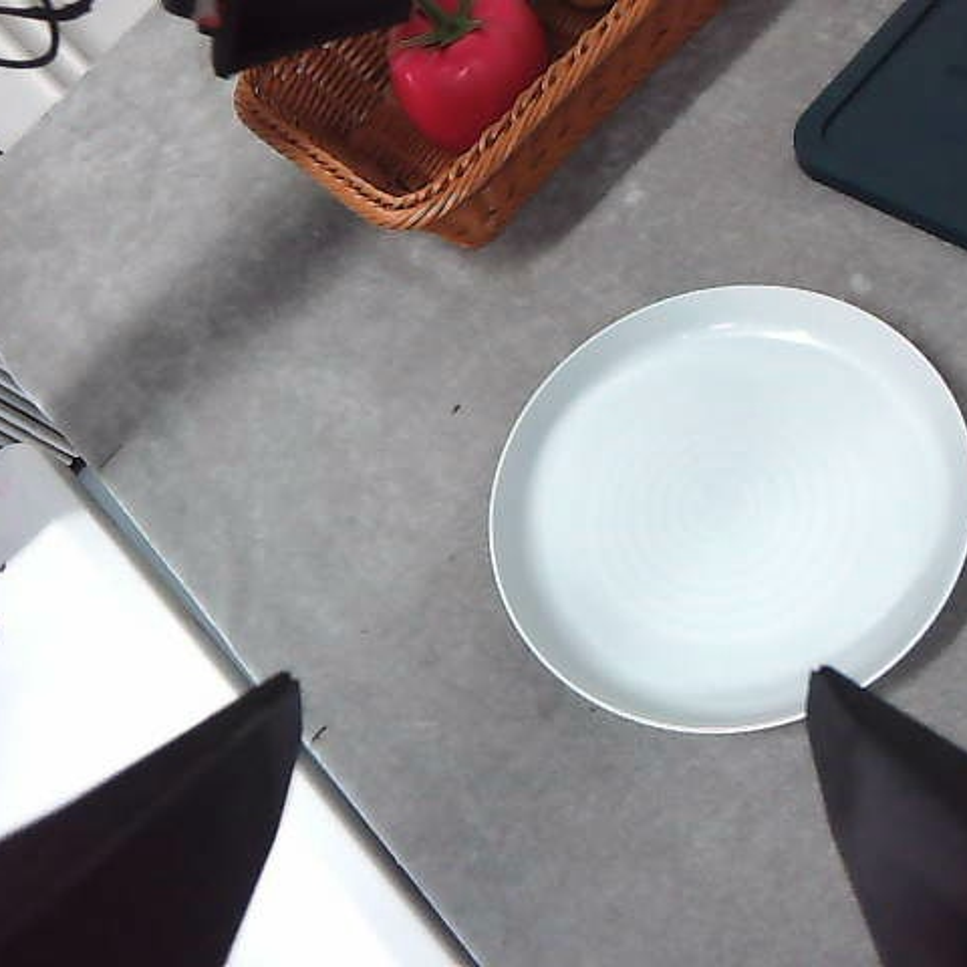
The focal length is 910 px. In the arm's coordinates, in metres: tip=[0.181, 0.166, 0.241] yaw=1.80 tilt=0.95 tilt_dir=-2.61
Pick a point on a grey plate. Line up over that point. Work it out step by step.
Grey plate: at (730, 506)
Spot straight below the gripper: (806, 882)
Offset right in the image: about -0.011 m
Offset up in the image: about 0.135 m
Image right, in the arm's axes = (cos(yaw), sin(yaw)) = (cos(1.80), sin(1.80)) = (-0.227, 0.974)
Image up, in the arm's axes = (-sin(yaw), cos(yaw)) = (-0.974, -0.227)
Move = offset right * image right + offset up * image up = -0.011 * (-0.227, 0.974) + 0.135 * (-0.974, -0.227) = (-0.129, -0.041) m
Goal = tip + move = (0.181, 0.166) + (-0.129, -0.041) = (0.052, 0.125) m
Distance to move = sqrt((-0.129)^2 + (-0.041)^2) = 0.135 m
Lined up before the move (within 0.02 m)? 0.135 >= 0.02, so no
